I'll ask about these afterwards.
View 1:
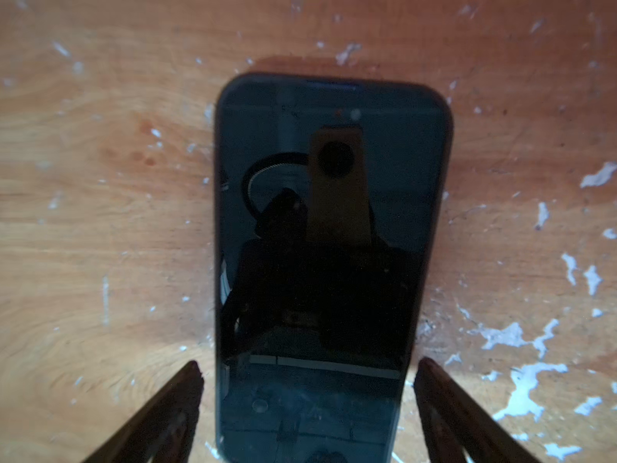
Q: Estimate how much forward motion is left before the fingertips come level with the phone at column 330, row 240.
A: 1.9 cm
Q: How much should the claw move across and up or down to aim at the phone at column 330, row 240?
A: Right by 0.8 cm and up by 4.1 cm
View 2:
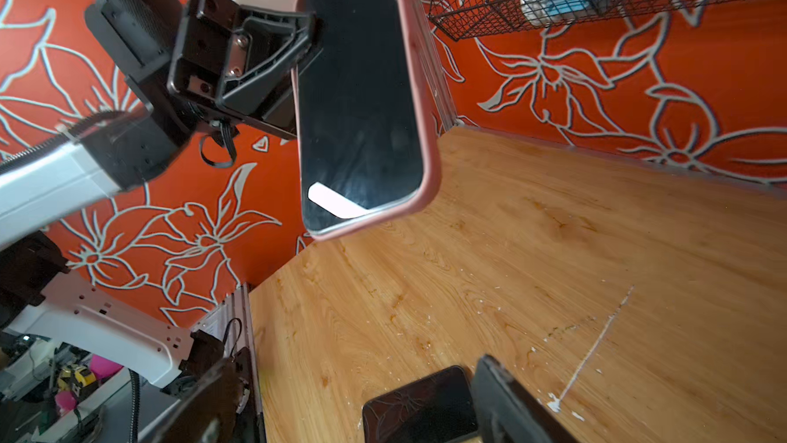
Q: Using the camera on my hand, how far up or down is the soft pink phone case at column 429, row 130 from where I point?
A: Up by 6.2 cm
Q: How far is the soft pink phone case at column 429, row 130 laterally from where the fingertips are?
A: Right by 2.7 cm
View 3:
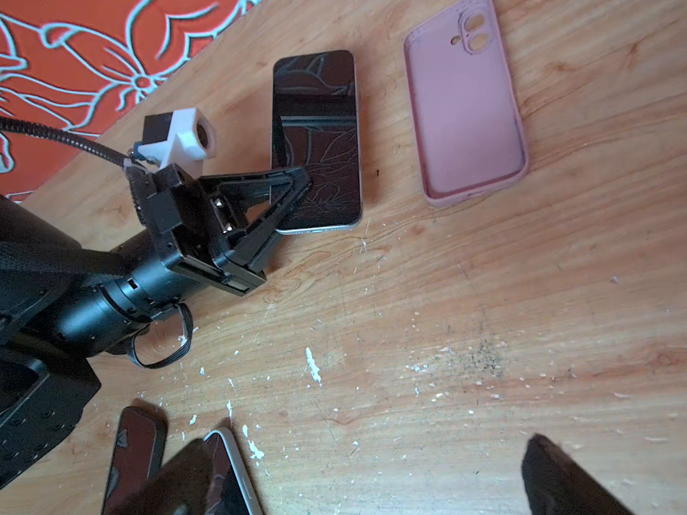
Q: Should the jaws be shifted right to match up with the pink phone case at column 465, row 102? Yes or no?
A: Yes
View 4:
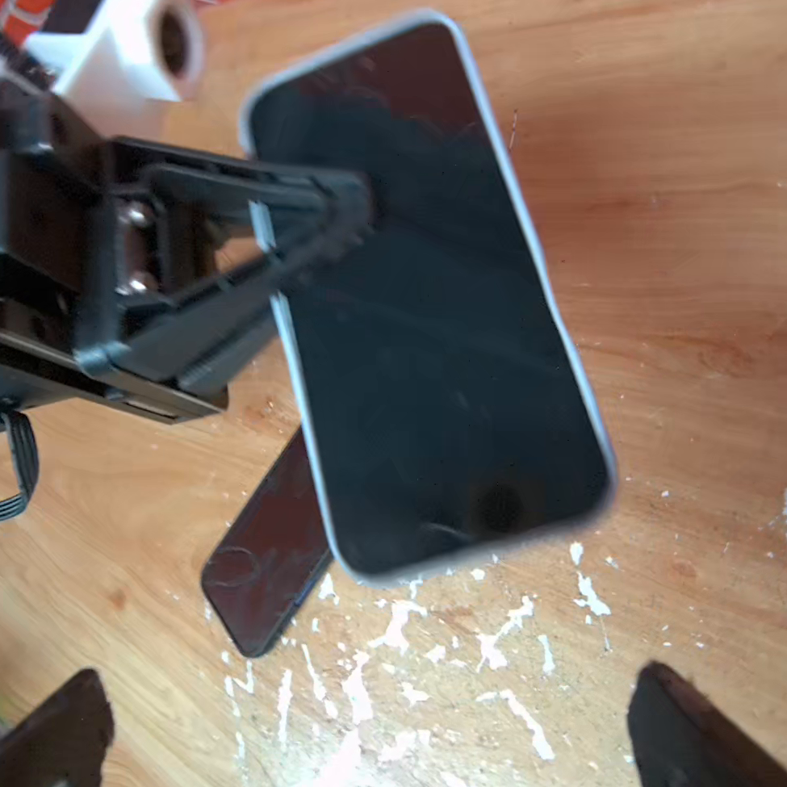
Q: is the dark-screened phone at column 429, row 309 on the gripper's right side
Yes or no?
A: Yes
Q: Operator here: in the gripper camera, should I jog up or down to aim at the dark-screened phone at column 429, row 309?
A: Up
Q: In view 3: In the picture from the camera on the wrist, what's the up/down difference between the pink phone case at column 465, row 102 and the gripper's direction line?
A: Up by 8.1 cm
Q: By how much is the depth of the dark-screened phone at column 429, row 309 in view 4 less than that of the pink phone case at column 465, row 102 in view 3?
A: 9.8 cm
